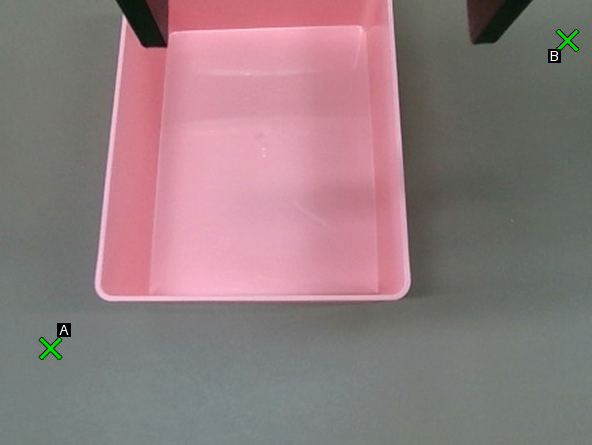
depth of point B 540 millimeters
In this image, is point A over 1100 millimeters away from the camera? no
